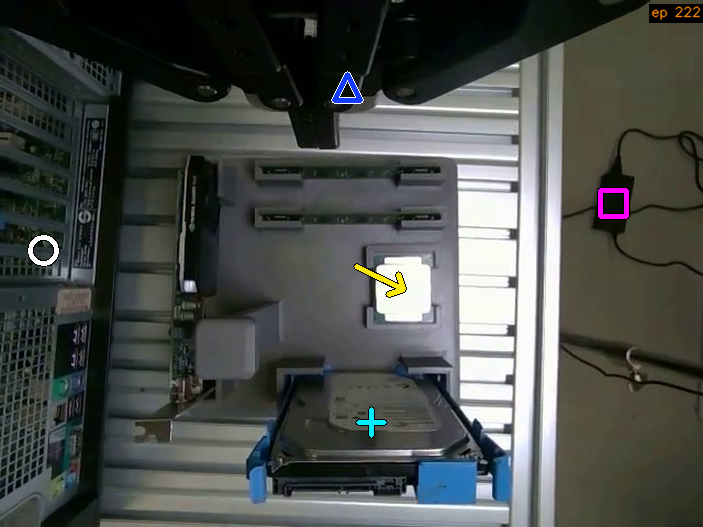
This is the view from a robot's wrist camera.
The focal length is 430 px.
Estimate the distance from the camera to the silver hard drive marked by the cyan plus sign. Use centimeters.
23.2 cm.
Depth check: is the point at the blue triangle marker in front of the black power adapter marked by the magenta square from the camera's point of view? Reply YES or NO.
YES.
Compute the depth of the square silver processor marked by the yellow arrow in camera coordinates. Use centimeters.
33.2 cm.
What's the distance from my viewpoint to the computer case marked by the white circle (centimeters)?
30.0 cm.
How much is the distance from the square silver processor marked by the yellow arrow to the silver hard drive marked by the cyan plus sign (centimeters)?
12.3 cm.
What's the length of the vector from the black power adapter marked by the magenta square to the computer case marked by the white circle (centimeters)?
130.7 cm.
